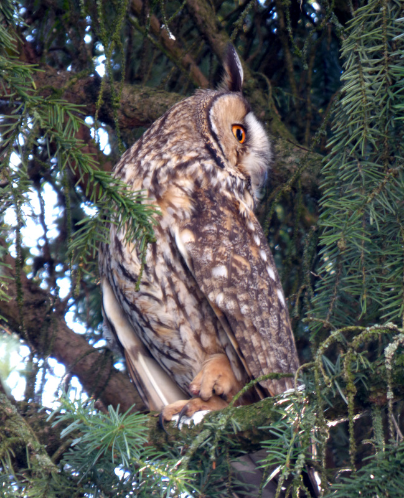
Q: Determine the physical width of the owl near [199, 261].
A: It measures about 13.4 centimeters.
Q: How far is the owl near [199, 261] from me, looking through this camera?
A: 56.5 centimeters.
